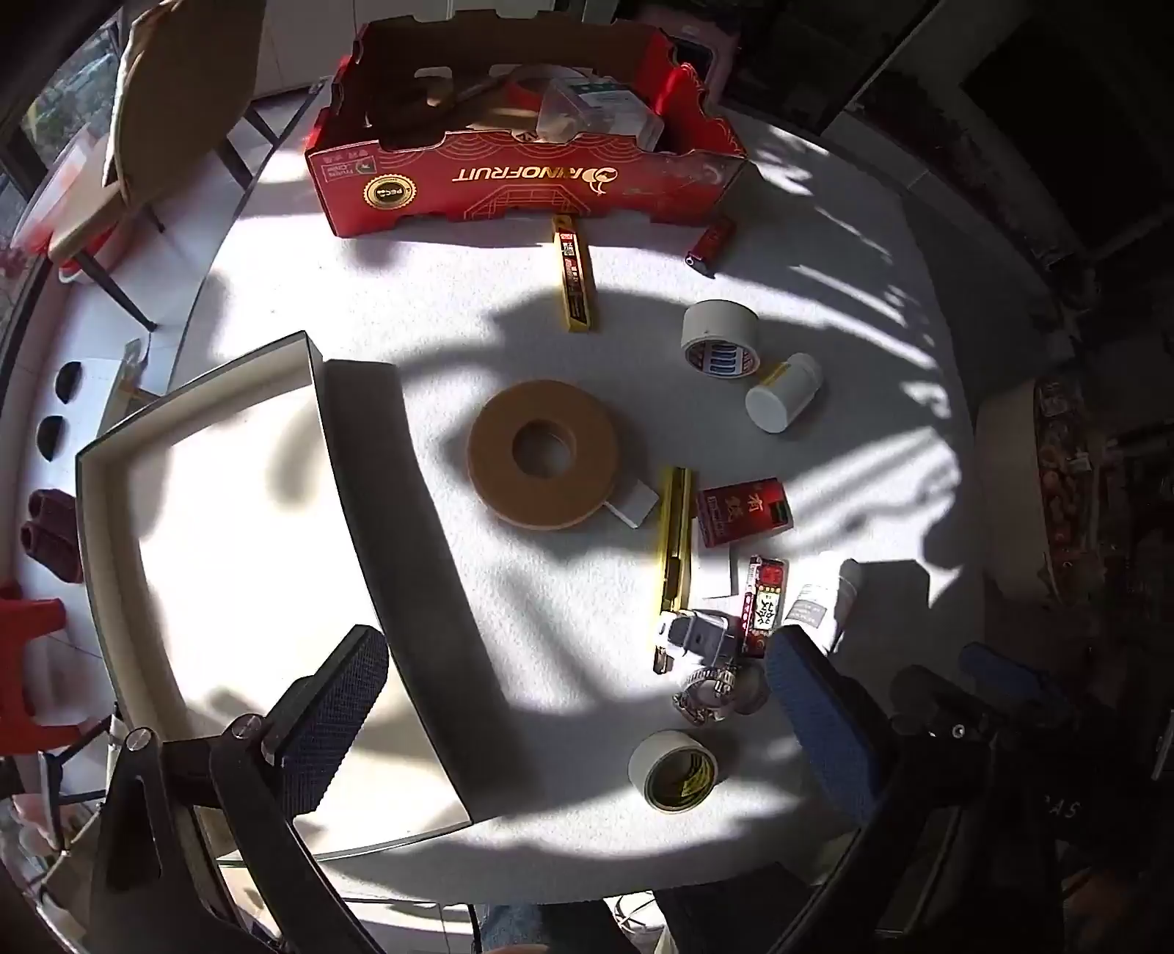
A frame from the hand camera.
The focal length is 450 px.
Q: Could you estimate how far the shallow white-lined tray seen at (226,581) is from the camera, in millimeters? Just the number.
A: 190
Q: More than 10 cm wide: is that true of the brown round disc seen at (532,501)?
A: No
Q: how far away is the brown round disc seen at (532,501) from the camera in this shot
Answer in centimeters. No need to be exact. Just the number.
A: 23
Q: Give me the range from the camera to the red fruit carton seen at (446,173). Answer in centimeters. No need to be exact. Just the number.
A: 21
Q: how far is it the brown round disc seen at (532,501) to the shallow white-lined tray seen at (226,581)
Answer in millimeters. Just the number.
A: 179
